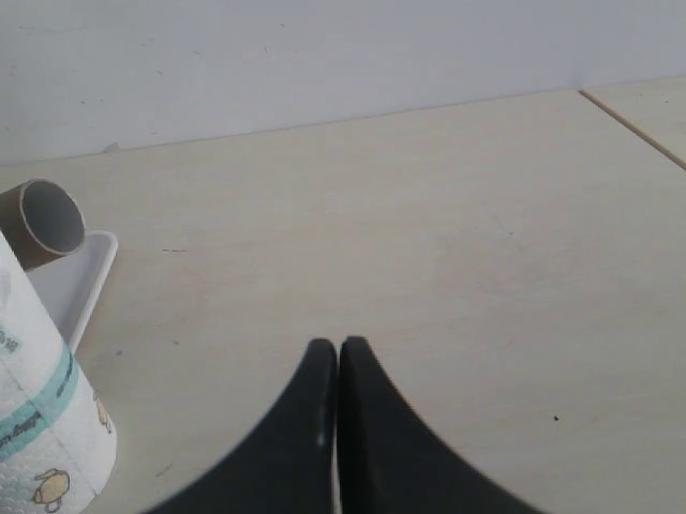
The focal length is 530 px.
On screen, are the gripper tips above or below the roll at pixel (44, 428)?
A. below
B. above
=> B. above
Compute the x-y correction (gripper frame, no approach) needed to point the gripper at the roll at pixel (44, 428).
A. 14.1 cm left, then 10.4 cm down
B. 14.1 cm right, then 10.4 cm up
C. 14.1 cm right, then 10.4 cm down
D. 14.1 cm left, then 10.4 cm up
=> A. 14.1 cm left, then 10.4 cm down
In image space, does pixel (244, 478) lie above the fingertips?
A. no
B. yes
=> A. no
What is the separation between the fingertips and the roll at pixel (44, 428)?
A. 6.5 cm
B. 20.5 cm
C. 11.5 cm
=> B. 20.5 cm
